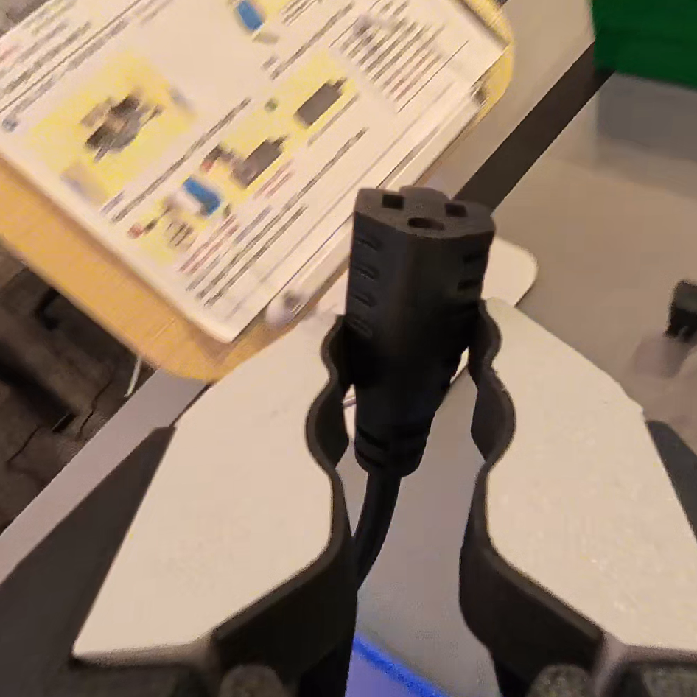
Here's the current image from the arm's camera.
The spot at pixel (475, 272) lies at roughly 11.8 cm from the camera.
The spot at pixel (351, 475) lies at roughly 48.1 cm from the camera.
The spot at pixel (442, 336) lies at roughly 12.2 cm from the camera.
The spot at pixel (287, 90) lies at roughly 38.0 cm from the camera.
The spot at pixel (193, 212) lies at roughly 36.2 cm from the camera.
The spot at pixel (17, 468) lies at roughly 194.5 cm from the camera.
